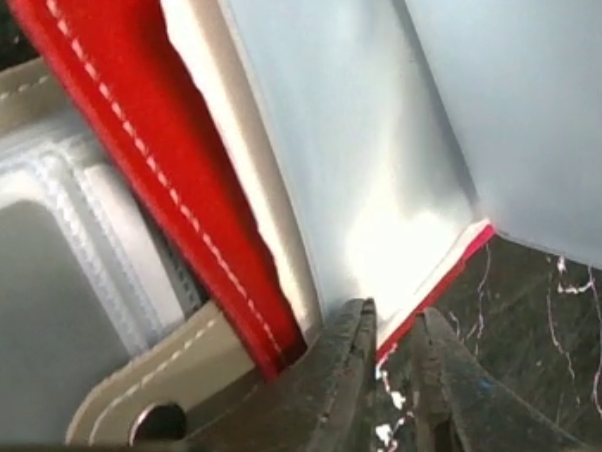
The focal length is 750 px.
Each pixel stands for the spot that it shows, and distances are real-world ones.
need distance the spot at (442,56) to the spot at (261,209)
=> About 1.9 inches.
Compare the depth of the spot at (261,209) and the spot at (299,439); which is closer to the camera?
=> The spot at (299,439).
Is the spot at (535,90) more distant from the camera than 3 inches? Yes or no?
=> Yes.
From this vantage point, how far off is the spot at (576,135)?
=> About 5.0 inches.
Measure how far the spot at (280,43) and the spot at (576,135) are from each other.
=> About 2.1 inches.
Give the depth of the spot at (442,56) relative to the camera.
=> About 5.4 inches.
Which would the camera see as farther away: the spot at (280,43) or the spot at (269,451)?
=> The spot at (280,43).
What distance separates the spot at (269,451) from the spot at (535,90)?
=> About 3.2 inches.
